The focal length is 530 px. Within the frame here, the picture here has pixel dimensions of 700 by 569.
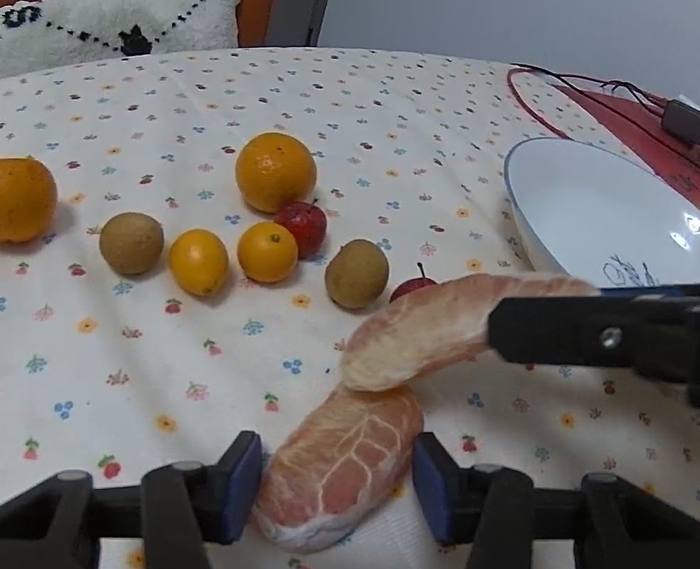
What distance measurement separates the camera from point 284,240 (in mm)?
213

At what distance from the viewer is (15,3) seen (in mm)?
527

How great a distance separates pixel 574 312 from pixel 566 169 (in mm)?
243

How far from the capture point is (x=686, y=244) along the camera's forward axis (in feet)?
1.05

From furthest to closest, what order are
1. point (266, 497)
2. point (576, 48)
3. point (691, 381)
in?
1. point (576, 48)
2. point (266, 497)
3. point (691, 381)

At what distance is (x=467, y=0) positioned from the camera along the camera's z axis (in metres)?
1.23

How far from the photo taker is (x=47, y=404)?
0.514 feet

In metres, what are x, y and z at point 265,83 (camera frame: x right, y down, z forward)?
(-0.062, -0.150, 0.367)

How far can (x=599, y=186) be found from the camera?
334 millimetres

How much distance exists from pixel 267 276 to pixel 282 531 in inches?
4.31

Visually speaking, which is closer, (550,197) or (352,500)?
(352,500)

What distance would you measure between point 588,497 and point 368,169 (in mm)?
250

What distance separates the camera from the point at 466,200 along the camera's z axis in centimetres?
30.5

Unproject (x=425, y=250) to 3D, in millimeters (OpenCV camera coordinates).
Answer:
(37, -17, 260)

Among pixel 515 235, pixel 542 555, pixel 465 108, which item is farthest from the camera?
pixel 465 108

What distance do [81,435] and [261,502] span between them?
0.220 feet

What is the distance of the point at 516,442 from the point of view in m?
0.19

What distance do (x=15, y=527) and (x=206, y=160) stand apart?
0.778 feet

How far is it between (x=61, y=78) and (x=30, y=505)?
341mm

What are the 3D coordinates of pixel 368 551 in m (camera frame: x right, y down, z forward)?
(0.006, 0.083, 0.150)

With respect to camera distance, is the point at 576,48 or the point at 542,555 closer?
the point at 542,555

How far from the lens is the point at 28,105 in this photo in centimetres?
28.5

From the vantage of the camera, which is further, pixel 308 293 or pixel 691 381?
pixel 308 293
